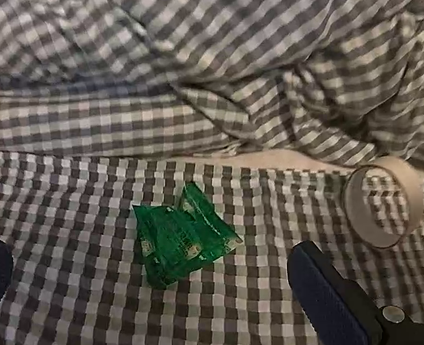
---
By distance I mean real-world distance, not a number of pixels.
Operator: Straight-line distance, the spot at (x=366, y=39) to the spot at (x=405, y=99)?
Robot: 7.2 centimetres.
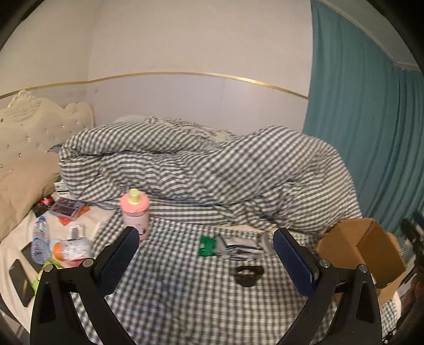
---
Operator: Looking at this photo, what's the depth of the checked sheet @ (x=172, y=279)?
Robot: 34.4 centimetres.
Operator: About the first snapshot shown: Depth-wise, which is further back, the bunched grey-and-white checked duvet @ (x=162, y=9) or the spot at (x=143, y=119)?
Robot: The spot at (x=143, y=119).
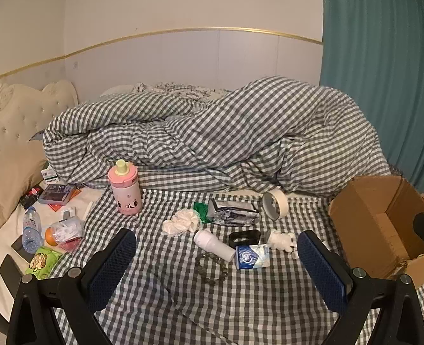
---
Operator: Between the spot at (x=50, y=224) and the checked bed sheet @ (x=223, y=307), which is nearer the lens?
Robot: The checked bed sheet @ (x=223, y=307).
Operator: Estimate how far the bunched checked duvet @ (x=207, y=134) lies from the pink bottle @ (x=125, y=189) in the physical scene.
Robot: 26.3 centimetres.
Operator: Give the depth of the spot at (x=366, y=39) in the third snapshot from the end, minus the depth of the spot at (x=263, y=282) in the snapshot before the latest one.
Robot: -6.9 centimetres.
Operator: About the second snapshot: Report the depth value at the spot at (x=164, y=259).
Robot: 39.3 centimetres.
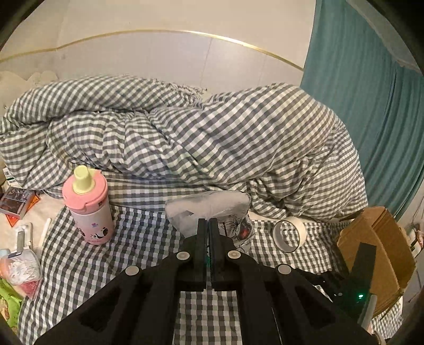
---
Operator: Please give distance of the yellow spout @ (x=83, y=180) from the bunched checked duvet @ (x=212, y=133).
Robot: 22.7 centimetres.
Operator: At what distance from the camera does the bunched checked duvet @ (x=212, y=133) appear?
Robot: 28.0 centimetres.
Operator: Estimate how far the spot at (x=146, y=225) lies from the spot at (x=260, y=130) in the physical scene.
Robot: 30.1 centimetres.
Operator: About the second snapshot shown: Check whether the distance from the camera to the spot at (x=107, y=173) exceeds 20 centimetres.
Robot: Yes.
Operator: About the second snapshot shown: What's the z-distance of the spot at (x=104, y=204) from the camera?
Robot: 50.6 centimetres.
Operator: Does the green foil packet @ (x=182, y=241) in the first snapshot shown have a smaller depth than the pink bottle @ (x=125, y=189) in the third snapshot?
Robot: Yes.
